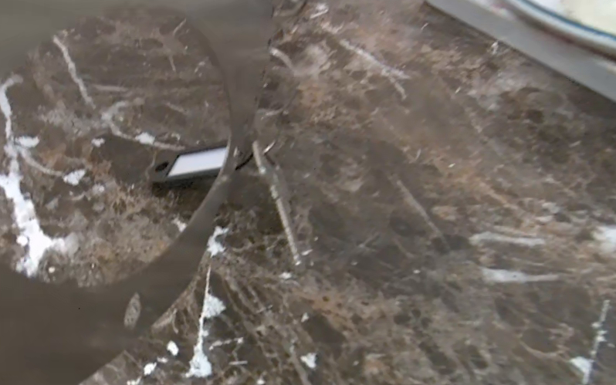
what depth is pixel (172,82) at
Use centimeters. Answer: 27.7cm
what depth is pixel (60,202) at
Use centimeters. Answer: 20.5cm
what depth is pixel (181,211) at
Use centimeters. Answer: 20.9cm
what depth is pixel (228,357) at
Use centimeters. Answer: 16.2cm
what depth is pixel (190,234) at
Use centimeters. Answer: 19.4cm
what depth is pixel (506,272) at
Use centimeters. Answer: 20.4cm
